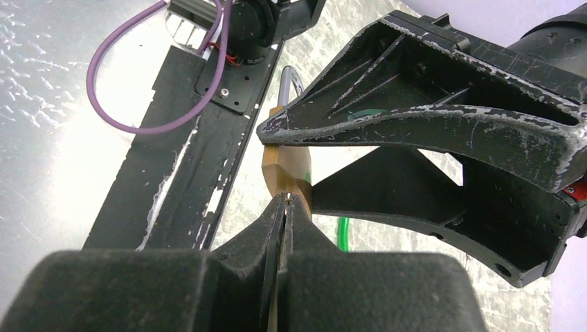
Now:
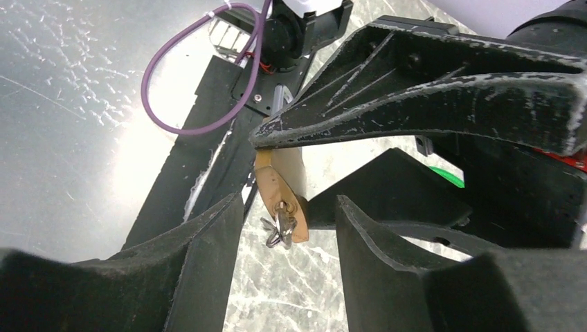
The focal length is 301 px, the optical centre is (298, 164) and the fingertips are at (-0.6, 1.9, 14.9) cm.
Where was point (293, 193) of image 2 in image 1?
[298, 186]
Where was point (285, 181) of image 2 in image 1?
[291, 176]
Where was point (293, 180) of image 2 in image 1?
[299, 177]
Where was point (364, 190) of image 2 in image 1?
[366, 180]
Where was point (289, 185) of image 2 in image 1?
[295, 179]
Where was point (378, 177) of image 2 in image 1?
[381, 168]
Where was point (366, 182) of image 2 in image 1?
[369, 172]
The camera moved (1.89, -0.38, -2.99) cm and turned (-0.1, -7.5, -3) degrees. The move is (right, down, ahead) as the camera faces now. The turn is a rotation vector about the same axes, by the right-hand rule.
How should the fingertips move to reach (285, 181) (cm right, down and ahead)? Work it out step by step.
Same point in image 1: (291, 176)
Lens distortion: small
Corrected for the turn = (291, 176) rotated by (0.1, 7.5, 3) degrees = (330, 176)
Disparity in x = 330 - 285 = 45 px
Pixels from centre = 330 - 298 = 32 px
Depth = (focal length × move right - pixels from centre × move ahead) / disparity = (301 × 1.89 - 32 × (-2.99)) / 45 = (568.89 - (-95.68)) / 45 = 664.57 / 45 = 14.8 cm
Right of the camera = (x - centre x) × depth / focal length = (285 - 298) × 14.8 / 301 = -0.6 cm
Down from the camera = (y - centre y) × depth / focal length = (181 - 164) × 14.8 / 301 = 0.8 cm
Offset = (right, down, depth) - fingertips = (-0.6, 0.8, 14.8) - (-0.6, 1.9, 14.9) = (0.0, -1.1, -0.1) cm
Would closing now pinch that exact spot? maybe
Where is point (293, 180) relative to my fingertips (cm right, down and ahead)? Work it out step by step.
Same point in image 1: (299, 177)
Lens distortion: small
Corrected for the turn = (299, 177) rotated by (0.1, 7.5, 3) degrees = (338, 178)
Disparity in x = 338 - 293 = 45 px
Pixels from centre = 338 - 298 = 40 px
Depth = (focal length × move right - pixels from centre × move ahead) / disparity = (301 × 1.89 - 40 × (-2.99)) / 45 = (568.89 - (-119.6)) / 45 = 688.49 / 45 = 15.3 cm
Right of the camera = (x - centre x) × depth / focal length = (293 - 298) × 15.3 / 301 = -0.3 cm
Down from the camera = (y - centre y) × depth / focal length = (180 - 164) × 15.3 / 301 = 0.8 cm
Offset = (right, down, depth) - fingertips = (-0.3, 0.8, 15.3) - (-0.6, 1.9, 14.9) = (0.3, -1.1, 0.4) cm
Would closing now pinch that exact spot? maybe
